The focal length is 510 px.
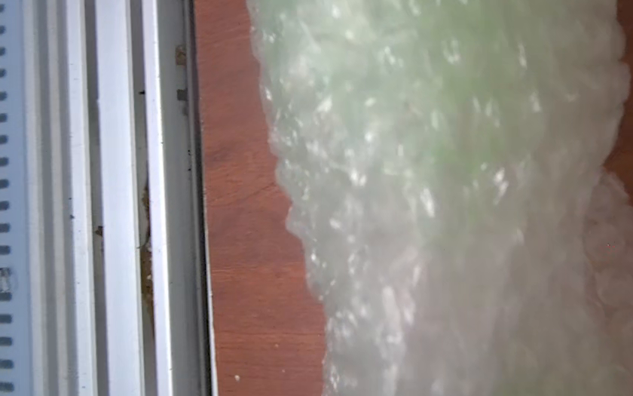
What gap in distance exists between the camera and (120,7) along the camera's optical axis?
27.0 centimetres

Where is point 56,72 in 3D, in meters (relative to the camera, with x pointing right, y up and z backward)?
(-0.129, 0.062, -0.292)

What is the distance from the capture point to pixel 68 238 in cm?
29.3

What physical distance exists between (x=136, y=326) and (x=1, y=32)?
168mm

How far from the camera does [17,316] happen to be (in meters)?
0.312

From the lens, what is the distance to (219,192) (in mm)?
242

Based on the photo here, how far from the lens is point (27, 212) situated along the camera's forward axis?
30.6 centimetres

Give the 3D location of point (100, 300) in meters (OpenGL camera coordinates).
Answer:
(-0.103, -0.047, -0.284)

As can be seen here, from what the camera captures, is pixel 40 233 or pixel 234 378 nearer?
pixel 234 378

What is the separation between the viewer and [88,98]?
283mm

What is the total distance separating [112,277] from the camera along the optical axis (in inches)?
10.99

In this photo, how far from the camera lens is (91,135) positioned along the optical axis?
28.3 centimetres

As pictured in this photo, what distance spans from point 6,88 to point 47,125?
0.034m

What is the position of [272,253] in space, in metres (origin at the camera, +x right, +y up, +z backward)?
(-0.017, -0.022, -0.229)

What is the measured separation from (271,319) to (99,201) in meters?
0.112

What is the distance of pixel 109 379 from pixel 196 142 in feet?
0.394

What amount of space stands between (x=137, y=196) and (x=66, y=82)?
0.071m

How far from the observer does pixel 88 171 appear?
28.5 centimetres

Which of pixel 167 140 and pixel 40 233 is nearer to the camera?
pixel 167 140

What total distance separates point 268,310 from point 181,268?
0.172ft
